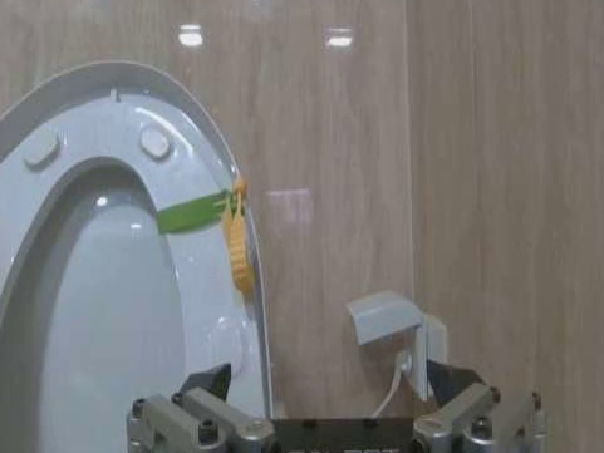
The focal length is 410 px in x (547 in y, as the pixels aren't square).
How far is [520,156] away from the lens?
484 mm

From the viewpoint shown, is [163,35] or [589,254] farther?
[163,35]

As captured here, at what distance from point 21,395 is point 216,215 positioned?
264mm

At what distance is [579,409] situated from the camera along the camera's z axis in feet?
1.273

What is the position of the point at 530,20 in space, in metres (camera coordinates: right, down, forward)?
(0.263, -0.178, 0.464)

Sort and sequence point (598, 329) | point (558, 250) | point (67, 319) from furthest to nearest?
point (67, 319) → point (558, 250) → point (598, 329)

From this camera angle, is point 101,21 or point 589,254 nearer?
point 589,254

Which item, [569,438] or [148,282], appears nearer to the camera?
[569,438]

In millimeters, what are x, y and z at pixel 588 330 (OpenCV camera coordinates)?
(277, 76, 377)

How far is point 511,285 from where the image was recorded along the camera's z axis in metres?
0.505

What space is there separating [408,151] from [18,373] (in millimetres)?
676

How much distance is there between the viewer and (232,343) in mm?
420

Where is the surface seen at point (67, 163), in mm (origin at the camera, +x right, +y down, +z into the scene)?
(-275, -55, 485)

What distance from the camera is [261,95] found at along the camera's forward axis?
2.597ft

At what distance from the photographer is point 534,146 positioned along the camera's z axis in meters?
0.460

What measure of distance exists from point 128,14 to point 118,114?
342mm

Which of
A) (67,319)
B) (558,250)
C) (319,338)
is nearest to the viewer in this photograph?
(558,250)

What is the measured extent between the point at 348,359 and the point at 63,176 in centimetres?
51.5

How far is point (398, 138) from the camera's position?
802 millimetres

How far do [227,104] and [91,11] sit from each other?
278 millimetres

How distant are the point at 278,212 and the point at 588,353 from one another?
1.720 ft

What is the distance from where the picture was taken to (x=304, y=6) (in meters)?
0.810

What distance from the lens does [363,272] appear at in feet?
2.539
